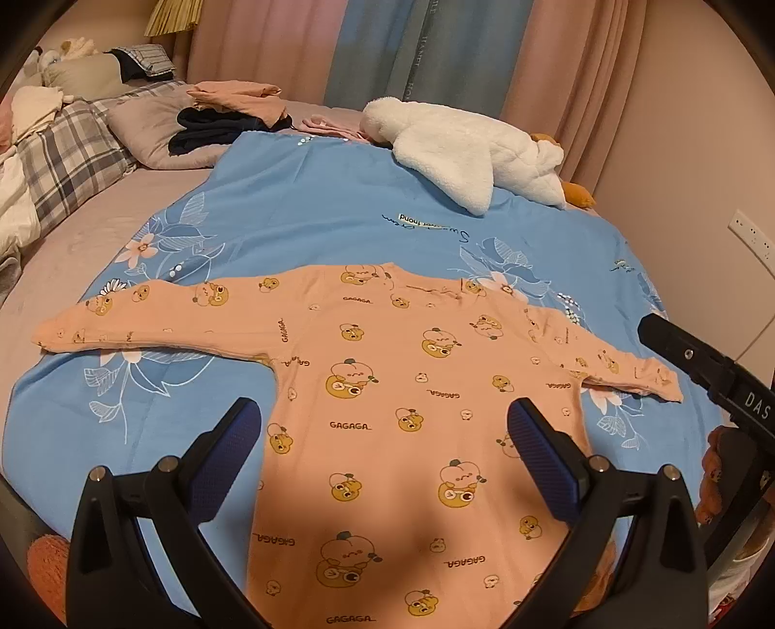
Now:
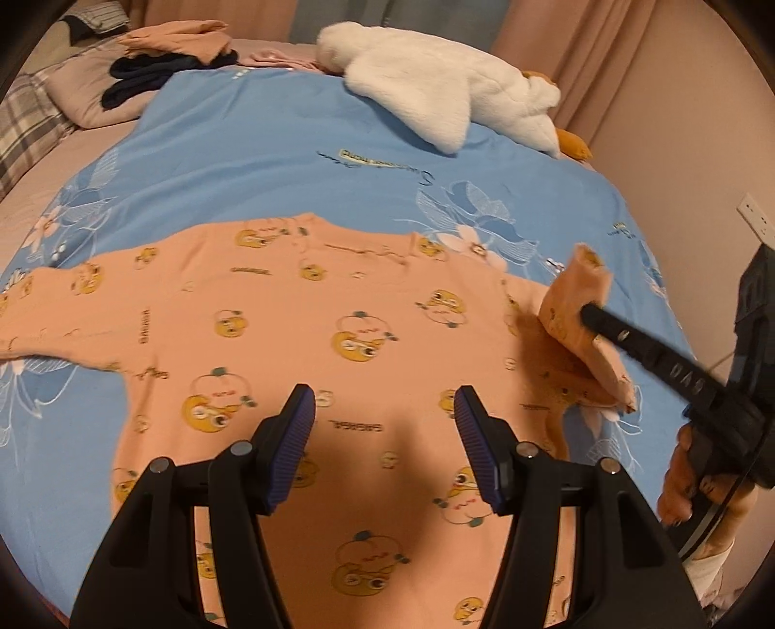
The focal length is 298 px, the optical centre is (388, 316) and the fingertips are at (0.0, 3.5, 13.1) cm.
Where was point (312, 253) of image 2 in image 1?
[397, 290]
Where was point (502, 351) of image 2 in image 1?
[529, 353]
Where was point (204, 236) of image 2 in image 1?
[316, 274]
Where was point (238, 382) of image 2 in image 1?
[364, 367]
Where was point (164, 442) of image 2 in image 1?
[308, 406]
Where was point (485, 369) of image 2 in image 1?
[518, 363]
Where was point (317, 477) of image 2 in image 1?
[422, 424]
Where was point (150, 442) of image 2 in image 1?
[297, 406]
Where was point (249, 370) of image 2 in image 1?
[370, 361]
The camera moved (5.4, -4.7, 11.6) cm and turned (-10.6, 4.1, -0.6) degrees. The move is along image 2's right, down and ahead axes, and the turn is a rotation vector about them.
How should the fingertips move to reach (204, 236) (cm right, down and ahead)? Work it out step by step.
Match in image 1: (316, 274)
Lens distortion: too large to triangulate
Depth ≈ 23.3 cm
Right of the camera ≈ -17.2 cm
Down from the camera ≈ -7.5 cm
Offset = (right, down, depth) - fingertips = (-17.2, -7.5, 23.3) - (0.0, 3.5, 13.1) = (-17.2, -11.0, 10.2) cm
Would closing now pinch that exact spot? no
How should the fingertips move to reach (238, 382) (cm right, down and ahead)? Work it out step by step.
Match in image 1: (364, 367)
Lens distortion: too large to triangulate
Depth ≈ 17.5 cm
Right of the camera ≈ -9.9 cm
Down from the camera ≈ 4.4 cm
Offset = (right, down, depth) - fingertips = (-9.9, 4.4, 17.5) - (0.0, 3.5, 13.1) = (-9.9, 0.9, 4.4) cm
Would closing now pinch that exact spot? no
